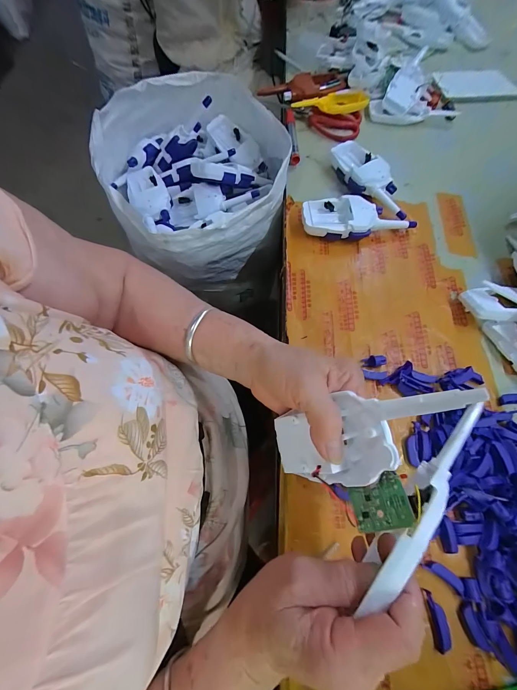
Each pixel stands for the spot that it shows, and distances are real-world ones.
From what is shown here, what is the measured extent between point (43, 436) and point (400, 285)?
16.72 inches

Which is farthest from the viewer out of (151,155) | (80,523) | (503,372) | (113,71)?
(113,71)

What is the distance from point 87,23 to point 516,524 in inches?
63.08

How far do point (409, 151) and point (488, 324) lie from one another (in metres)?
0.384

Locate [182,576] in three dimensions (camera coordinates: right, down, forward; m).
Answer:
(-0.060, 0.182, 0.220)

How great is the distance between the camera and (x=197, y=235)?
15.14 inches

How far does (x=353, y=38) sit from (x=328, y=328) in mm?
625

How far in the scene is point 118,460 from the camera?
0.177 metres

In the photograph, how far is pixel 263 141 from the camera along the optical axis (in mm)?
506

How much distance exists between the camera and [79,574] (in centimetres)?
14.8

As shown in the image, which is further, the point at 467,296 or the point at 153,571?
the point at 467,296

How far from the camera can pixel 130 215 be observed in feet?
1.249

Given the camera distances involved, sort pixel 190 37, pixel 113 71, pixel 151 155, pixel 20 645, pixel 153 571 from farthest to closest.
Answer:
pixel 113 71 → pixel 190 37 → pixel 151 155 → pixel 153 571 → pixel 20 645

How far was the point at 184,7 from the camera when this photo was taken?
678 millimetres

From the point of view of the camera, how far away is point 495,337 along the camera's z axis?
35.6 centimetres

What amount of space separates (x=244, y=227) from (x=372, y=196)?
0.215 m

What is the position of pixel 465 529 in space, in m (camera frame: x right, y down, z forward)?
(0.201, 0.179, 0.273)

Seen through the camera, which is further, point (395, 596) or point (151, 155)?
point (151, 155)

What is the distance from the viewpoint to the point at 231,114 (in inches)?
19.77

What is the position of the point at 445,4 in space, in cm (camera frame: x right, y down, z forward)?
(43.3, -78.7, 64.8)

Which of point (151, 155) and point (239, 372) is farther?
point (151, 155)

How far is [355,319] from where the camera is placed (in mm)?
375

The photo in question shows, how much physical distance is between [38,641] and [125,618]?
43 millimetres
